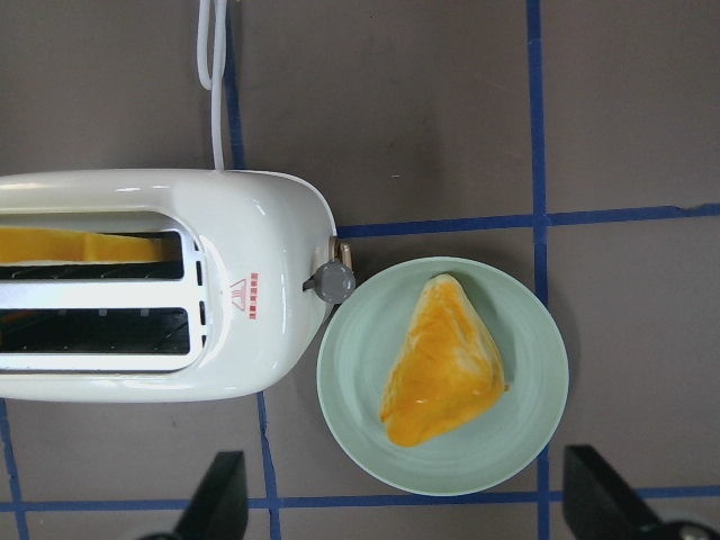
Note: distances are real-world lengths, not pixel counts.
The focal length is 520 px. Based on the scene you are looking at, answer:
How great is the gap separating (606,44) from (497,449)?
0.33m

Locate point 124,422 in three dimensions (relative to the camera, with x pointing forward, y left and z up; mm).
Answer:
(467, 218, -140)

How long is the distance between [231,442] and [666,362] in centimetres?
37.7

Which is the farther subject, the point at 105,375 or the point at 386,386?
the point at 386,386

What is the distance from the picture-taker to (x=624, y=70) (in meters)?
0.40

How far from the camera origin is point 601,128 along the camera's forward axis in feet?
1.32

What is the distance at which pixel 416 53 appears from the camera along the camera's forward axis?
40.4 centimetres

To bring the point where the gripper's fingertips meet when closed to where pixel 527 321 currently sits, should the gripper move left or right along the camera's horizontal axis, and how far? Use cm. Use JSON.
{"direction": "right", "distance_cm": 11.8}

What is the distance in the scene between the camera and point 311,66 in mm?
411

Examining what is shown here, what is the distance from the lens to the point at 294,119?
0.42 m

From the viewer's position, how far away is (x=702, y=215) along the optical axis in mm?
407

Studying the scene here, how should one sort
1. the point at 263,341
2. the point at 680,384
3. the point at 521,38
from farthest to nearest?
the point at 680,384, the point at 521,38, the point at 263,341

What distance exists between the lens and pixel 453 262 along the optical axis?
1.329 ft

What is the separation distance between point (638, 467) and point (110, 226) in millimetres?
446

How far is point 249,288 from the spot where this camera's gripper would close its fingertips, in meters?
0.14

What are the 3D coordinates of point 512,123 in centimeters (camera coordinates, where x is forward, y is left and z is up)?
(40.7, -11.4, 11.2)

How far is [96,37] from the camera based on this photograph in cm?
41.8

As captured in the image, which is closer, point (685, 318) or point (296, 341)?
point (296, 341)

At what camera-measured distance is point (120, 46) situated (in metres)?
0.42

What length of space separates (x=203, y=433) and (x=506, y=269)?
0.988ft

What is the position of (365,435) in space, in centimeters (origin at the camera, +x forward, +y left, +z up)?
(44.4, 0.2, -14.4)

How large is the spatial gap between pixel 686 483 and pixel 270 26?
1.679 ft

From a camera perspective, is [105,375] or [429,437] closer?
[105,375]

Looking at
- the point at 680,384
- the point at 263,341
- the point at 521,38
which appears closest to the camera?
the point at 263,341

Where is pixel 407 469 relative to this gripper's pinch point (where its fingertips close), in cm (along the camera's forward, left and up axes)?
(28.2, -2.4, -11.2)

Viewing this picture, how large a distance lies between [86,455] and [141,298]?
0.28 meters

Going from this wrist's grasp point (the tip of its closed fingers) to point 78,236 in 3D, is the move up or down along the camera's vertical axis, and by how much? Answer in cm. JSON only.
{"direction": "up", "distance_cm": 7.4}
